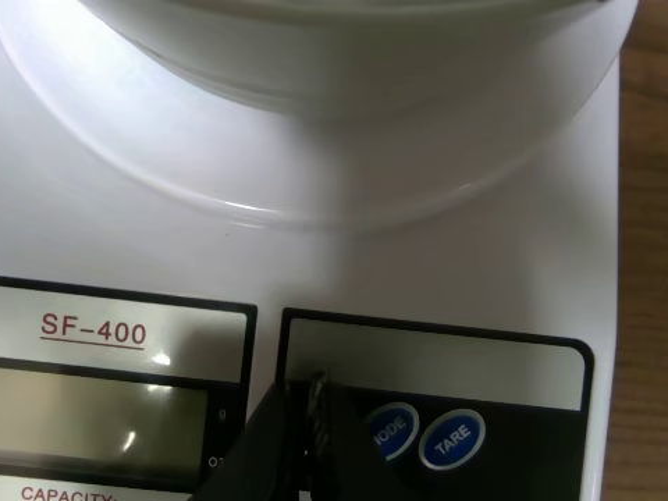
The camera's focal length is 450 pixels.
I want to know how far the blue MODE button seen at [388, 430] is from the camera. Report lengths in inches. No need to be exact.
4 inches
How long would a straight line from the grey LCD seen at [68, 411] to the blue TARE button seen at [451, 440] be? Report lengths in inches. No need to be exact.
3 inches
What's the range from the camera to the blue TARE button seen at [451, 440]? Report lengths in inches. No need to be exact.
4 inches
